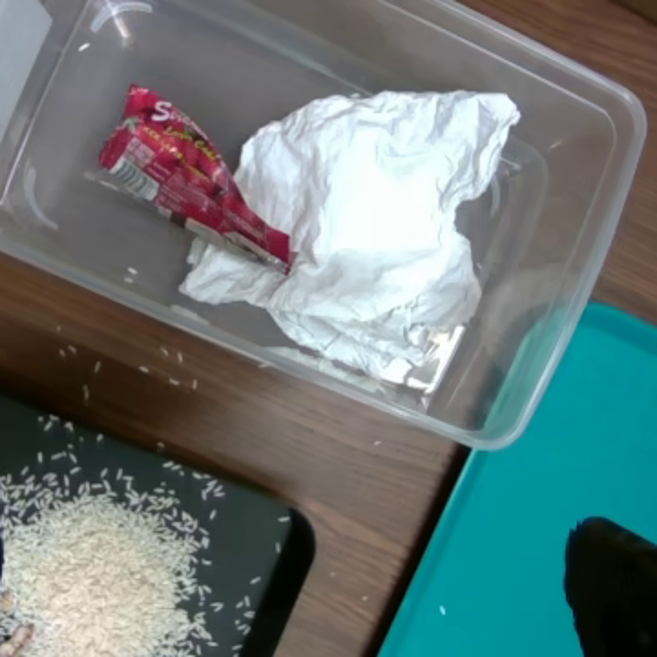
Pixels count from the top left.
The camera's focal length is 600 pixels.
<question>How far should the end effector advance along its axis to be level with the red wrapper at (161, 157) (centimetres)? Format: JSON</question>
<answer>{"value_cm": 28.2}</answer>
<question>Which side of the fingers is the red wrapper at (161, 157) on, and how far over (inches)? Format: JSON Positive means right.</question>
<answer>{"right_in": -2.9}</answer>
